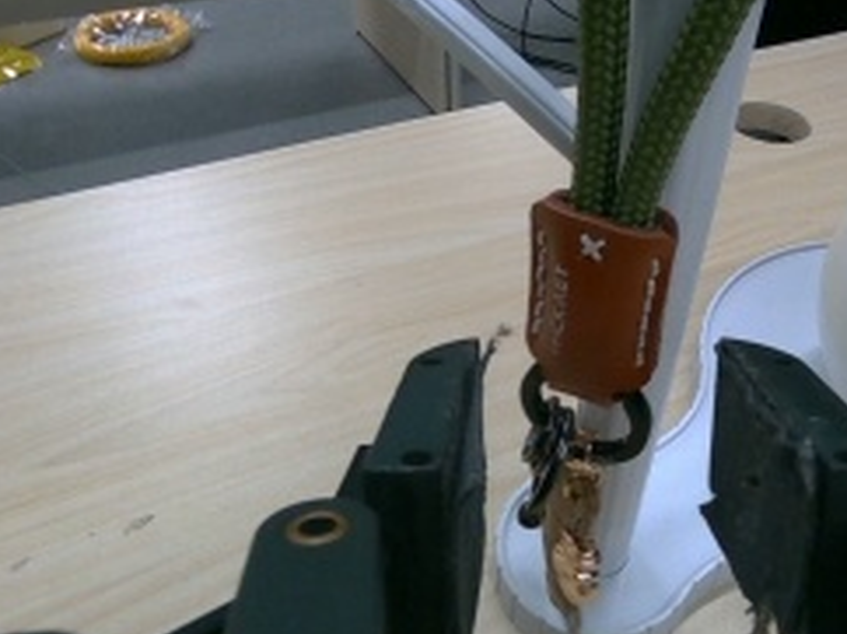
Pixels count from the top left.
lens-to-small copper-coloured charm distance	16.9cm
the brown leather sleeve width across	2.3cm
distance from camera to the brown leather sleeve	12.3cm
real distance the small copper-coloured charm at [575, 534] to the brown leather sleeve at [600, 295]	6.8cm
